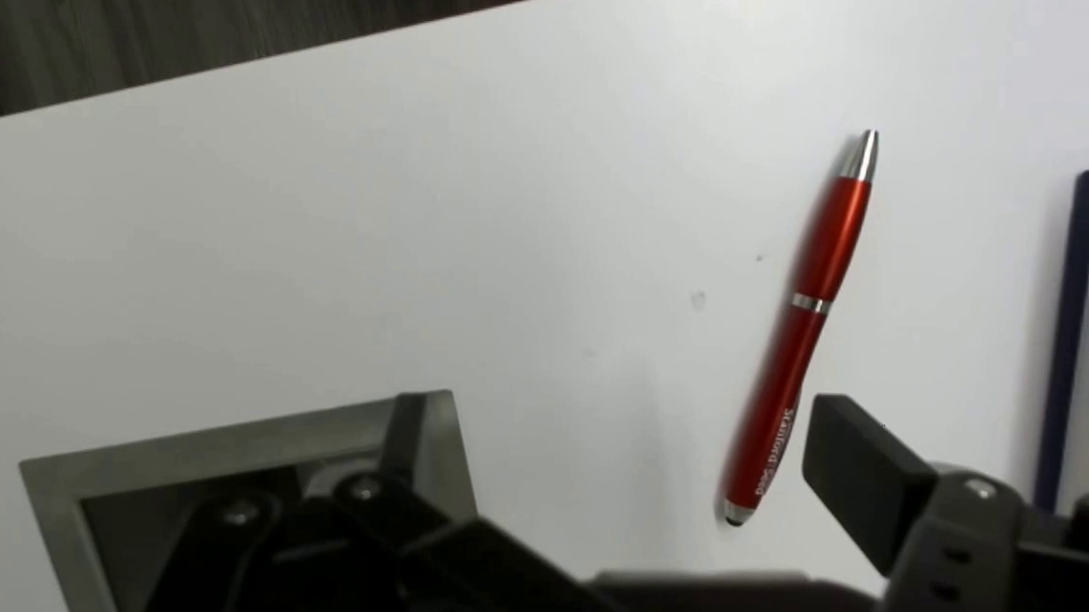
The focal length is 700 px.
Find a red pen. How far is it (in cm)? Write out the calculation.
Pixel: (798, 348)
Endpoints: (731, 524), (870, 130)
Size in pixels = √((870 - 731)² + (524 - 130)²) = 418 px
Physical size ≈ 13.8 cm
Depth = focal length × physical size / size in pixels = 700 × 13.8 / 418 = 23.1 cm
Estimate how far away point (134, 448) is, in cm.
25.3
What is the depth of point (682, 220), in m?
0.229
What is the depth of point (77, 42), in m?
1.069
